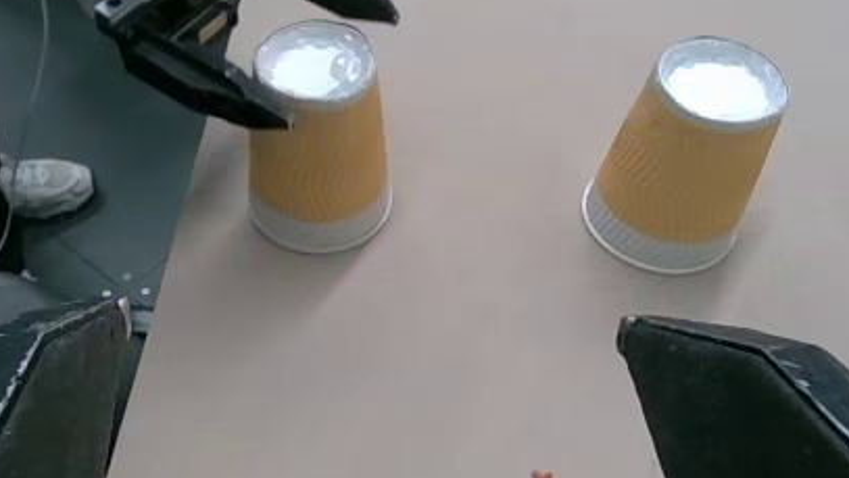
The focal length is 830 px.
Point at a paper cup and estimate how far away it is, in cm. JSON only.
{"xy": [668, 193], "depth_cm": 34.7}
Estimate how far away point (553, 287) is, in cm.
37.7
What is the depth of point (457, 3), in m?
0.50
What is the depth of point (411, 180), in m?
0.42
